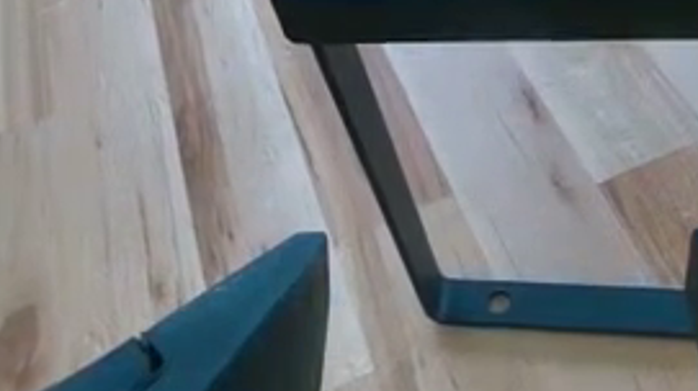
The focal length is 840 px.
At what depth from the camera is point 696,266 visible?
10.1 cm

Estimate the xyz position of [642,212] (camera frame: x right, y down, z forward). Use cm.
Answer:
(9.3, 0.5, 25.8)

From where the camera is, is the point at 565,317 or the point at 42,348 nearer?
the point at 565,317

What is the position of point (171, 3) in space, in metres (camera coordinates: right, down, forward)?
(-0.080, -0.088, 0.387)

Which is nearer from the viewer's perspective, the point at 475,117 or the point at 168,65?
the point at 475,117

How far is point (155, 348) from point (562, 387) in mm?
180

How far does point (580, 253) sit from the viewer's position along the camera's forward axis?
25.5cm

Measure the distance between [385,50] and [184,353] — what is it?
27.0 cm

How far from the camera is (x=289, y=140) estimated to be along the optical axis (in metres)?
0.317

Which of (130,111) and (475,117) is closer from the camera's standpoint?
(475,117)

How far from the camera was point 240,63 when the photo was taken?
0.351 meters

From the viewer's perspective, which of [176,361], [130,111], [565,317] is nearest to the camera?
[176,361]

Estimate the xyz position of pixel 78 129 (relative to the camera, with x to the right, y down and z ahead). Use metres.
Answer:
(-0.108, -0.027, 0.350)

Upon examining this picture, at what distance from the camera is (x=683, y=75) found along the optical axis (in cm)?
28.5

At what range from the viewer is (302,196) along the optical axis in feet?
0.979

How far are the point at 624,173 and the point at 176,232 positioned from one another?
0.156 m

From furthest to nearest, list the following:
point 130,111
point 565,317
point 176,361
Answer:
point 130,111, point 565,317, point 176,361

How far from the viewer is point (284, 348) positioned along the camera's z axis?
0.087 m

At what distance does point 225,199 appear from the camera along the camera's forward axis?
30.8 cm

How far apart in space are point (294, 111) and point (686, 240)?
0.500ft

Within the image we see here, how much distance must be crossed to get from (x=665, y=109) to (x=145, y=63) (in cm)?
21.7

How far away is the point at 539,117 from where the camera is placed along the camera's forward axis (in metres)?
0.291

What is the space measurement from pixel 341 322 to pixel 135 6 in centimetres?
20.5
